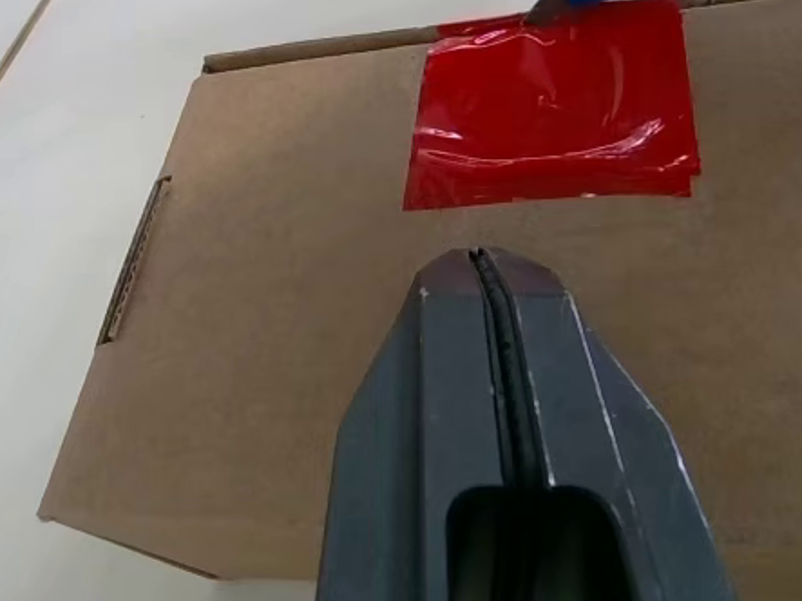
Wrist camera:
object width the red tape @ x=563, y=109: 4.5 cm.
